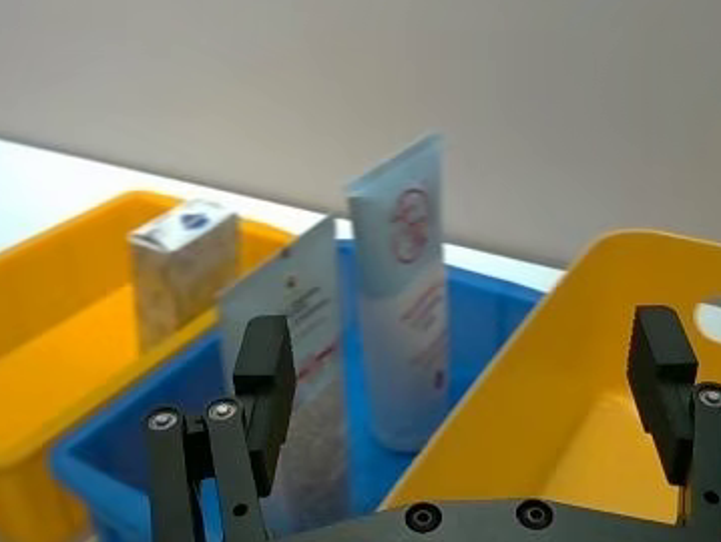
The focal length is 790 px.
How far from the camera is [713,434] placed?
14.2cm

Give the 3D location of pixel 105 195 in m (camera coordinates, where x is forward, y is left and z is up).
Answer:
(0.790, 0.247, 0.074)

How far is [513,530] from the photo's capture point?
0.367 ft

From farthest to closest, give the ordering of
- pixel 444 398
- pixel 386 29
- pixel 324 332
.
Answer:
pixel 386 29 → pixel 444 398 → pixel 324 332

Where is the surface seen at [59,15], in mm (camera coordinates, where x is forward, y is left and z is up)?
(794, 294, 252)

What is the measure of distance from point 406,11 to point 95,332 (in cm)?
33.3

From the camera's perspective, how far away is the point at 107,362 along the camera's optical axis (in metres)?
0.552

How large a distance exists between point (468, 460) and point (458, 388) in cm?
18.0

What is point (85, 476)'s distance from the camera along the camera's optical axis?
14.40 inches

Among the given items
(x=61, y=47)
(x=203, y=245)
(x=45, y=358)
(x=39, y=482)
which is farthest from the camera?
(x=61, y=47)

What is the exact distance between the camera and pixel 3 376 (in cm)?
54.1

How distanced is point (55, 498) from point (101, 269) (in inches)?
9.23

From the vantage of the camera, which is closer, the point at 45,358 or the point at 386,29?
the point at 45,358

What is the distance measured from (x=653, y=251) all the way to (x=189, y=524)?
0.351 metres

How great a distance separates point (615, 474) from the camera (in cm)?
43.9

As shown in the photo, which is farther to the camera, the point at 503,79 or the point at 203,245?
the point at 503,79

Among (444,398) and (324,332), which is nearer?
(324,332)

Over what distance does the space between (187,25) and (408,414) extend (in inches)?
17.85

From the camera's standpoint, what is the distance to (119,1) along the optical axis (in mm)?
746

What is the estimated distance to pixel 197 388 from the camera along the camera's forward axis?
1.439 feet

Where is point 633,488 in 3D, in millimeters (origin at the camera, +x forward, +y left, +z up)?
(428, -152, -121)

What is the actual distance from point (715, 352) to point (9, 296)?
453 millimetres

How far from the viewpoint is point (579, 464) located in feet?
1.461
